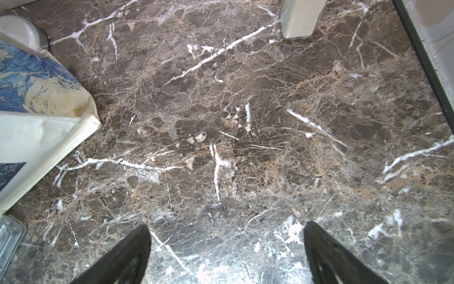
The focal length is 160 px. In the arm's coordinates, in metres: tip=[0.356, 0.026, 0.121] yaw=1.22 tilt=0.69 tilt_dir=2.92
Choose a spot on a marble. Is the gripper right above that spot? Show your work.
Marble: at (257, 133)
Spot straight below the gripper: (236, 203)
Error right in the picture ≈ 0.030 m
Error up in the picture ≈ 0.084 m
Picture right, in the arm's axes = (cos(yaw), sin(yaw)) = (cos(1.22), sin(1.22)) = (0.344, 0.939)
Picture up, in the arm's axes = (-sin(yaw), cos(yaw)) = (-0.939, 0.344)
Move = error right * picture right + error up * picture up = 0.030 * (0.344, 0.939) + 0.084 * (-0.939, 0.344) = (-0.069, 0.057) m
New position = tip + move = (0.356, 0.026) + (-0.069, 0.057) = (0.287, 0.083) m
Distance to move = sqrt((-0.069)^2 + 0.057^2) = 0.089 m
Lined up (within 0.02 m)? 0.089 >= 0.02, so no
